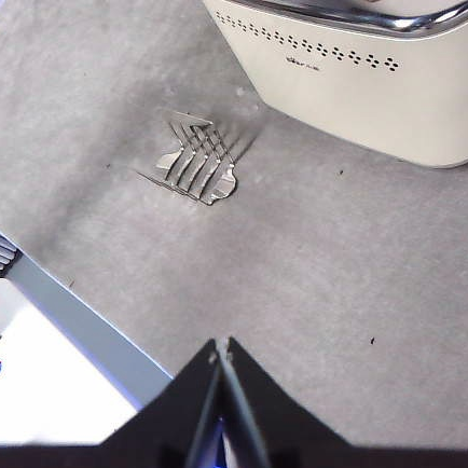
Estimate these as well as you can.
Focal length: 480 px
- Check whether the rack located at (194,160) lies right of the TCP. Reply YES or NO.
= NO
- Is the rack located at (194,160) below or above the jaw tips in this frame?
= above
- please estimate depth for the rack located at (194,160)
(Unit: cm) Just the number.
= 54.8
